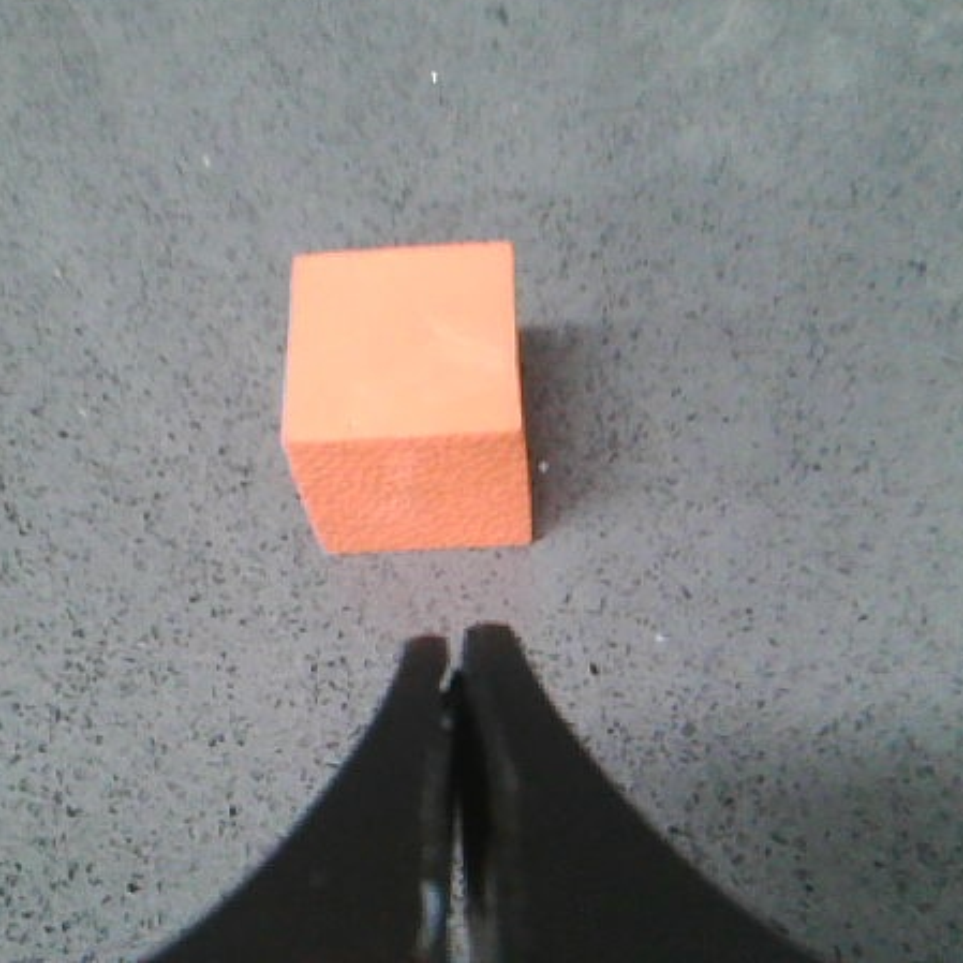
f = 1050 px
Operator: Would a 40 mm slot accommodate the orange block widthwise? Yes or no?
Robot: No
Operator: What is the longest dimension of the orange block?
Robot: 82 mm
Operator: What depth would a depth sensor at the camera report for the orange block?
Robot: 251 mm
